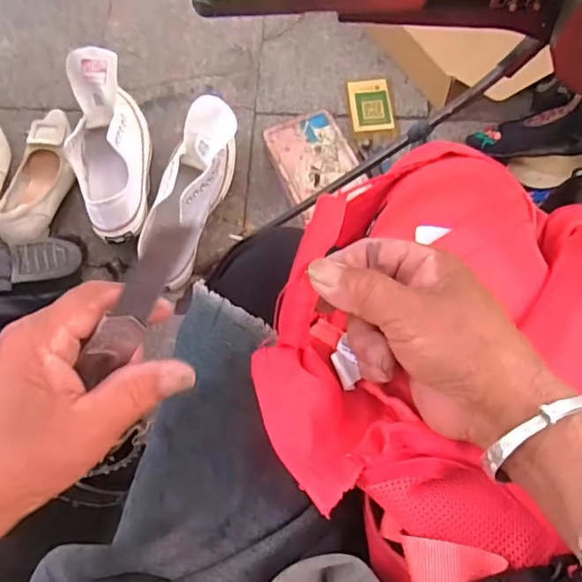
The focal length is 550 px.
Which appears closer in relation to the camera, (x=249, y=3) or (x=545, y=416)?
(x=545, y=416)

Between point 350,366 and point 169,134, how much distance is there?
0.697 meters

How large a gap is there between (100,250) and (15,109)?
312 mm

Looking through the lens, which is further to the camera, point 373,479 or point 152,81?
point 152,81

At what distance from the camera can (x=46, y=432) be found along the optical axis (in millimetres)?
230

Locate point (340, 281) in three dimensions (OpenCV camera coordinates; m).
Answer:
(0.024, -0.004, 0.260)

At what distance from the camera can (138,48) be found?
3.115 feet

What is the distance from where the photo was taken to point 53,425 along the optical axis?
231 millimetres

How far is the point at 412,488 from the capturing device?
0.864ft

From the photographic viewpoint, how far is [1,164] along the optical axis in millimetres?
846

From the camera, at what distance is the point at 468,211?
37.5 cm

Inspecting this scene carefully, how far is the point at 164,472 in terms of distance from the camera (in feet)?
1.045

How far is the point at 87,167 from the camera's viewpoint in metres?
0.794

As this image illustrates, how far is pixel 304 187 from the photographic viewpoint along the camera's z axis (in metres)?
0.805

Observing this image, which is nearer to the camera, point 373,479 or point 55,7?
point 373,479

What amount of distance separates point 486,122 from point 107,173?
23.13 inches

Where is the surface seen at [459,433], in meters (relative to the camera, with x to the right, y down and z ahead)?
(0.079, 0.066, 0.255)

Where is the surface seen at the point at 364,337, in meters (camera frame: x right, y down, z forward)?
(0.037, 0.023, 0.277)

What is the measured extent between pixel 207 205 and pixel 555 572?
2.117ft

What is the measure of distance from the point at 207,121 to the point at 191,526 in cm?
61.8

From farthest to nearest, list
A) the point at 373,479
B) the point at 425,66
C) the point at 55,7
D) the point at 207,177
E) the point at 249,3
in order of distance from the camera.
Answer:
the point at 55,7 → the point at 425,66 → the point at 207,177 → the point at 249,3 → the point at 373,479

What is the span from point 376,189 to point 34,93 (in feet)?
2.358

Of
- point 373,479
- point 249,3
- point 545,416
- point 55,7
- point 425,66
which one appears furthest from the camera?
point 55,7
